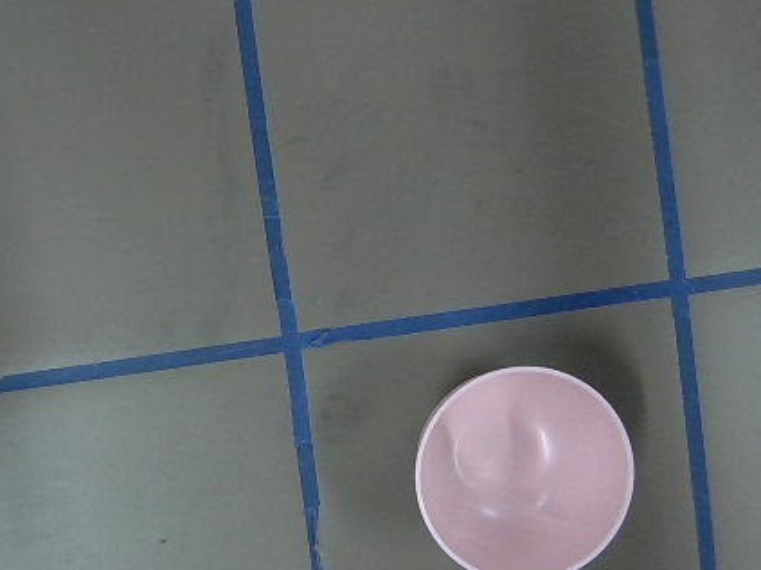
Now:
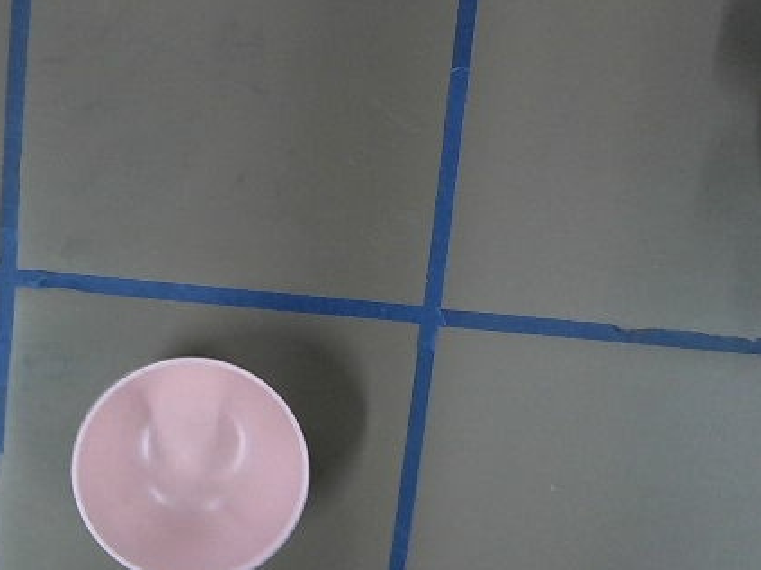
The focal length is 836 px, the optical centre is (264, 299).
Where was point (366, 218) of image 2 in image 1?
[600, 213]
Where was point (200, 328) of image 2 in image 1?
[474, 348]
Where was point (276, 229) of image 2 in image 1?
[522, 242]
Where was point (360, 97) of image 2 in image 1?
[570, 109]
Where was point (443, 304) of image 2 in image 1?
[687, 274]
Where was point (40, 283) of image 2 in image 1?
[322, 341]
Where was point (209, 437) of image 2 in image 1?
[506, 446]
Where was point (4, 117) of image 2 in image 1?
[261, 202]
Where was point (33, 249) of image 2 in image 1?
[309, 312]
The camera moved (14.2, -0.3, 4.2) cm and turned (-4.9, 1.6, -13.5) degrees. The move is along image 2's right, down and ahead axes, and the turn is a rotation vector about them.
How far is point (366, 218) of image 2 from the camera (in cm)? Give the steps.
In image 1: (600, 213)
Lens distortion: small
Corrected for the turn = (600, 213) rotated by (4.9, -1.6, 13.5) degrees = (595, 220)
Disparity in x = 595 - 366 = 229 px
Pixels from centre = 595 - 264 = 331 px
Depth = (focal length × move right - pixels from centre × move ahead) / disparity = (836 × 14.2 - 331 × 4.2) / 229 = (11871.2 - 1390.2) / 229 = 10481 / 229 = 45.8 cm
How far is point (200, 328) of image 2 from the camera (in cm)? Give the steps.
In image 1: (474, 348)
Lens distortion: small
Corrected for the turn = (474, 348) rotated by (4.9, -1.6, 13.5) degrees = (440, 321)
Disparity in x = 440 - 200 = 240 px
Pixels from centre = 440 - 264 = 176 px
Depth = (focal length × move right - pixels from centre × move ahead) / disparity = (836 × 14.2 - 176 × 4.2) / 240 = (11871.2 - 739.2) / 240 = 11132 / 240 = 46.4 cm
